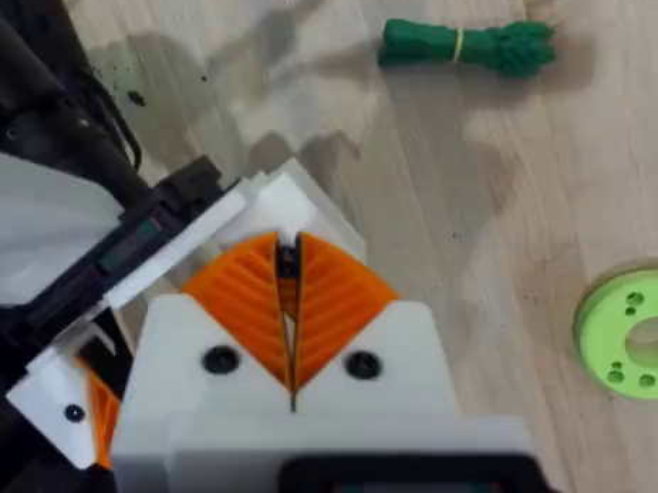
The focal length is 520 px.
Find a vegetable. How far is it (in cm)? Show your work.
Location: (465, 46)
Endpoints: (380, 47), (554, 49)
Span in the image = √((554 − 380)² + (49 − 47)²) = 174 px
Real span ≈ 10.0 cm
Distance = focal length × real span / span in the image = 520 × 10.0 / 174 = 29.9 cm
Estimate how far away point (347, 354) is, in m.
0.127
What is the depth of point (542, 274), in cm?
36.0
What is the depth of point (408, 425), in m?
0.102
